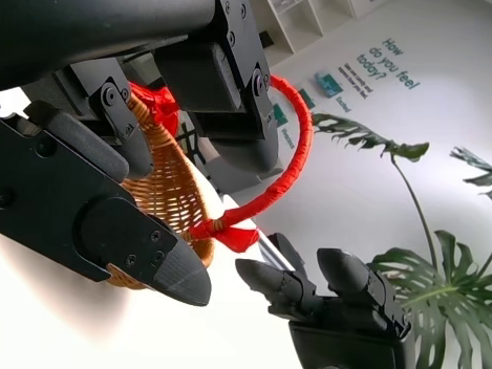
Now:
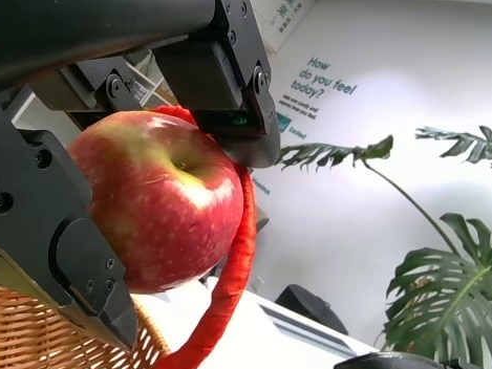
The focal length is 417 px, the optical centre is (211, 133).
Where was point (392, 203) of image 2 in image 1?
[400, 202]
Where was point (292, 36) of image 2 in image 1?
[380, 8]
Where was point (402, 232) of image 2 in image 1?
[396, 229]
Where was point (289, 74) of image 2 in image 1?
[360, 46]
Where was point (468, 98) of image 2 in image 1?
out of view
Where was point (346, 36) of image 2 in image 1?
[433, 30]
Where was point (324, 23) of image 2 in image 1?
[417, 9]
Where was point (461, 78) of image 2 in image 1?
out of view
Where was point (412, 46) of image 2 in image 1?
out of view
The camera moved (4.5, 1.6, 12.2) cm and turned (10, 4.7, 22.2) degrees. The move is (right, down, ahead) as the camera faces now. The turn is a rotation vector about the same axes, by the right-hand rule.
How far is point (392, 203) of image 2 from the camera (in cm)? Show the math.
Match in image 1: (400, 202)
Lens distortion: small
With the camera's turn undone = (400, 202) rotated by (-10, -4.7, -22.2) degrees = (391, 203)
Parallax in x = 391 − 392 = -1 px, too small to triangulate
Estimated depth ≈ 281.1 cm
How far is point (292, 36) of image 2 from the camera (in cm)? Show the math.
Match in image 1: (380, 8)
Lens distortion: small
With the camera's turn undone = (380, 8) rotated by (-10, -4.7, -22.2) degrees = (294, 41)
Parallax in y = 41 − 36 = 5 px, too small to triangulate
Estimated depth ≈ 428.9 cm
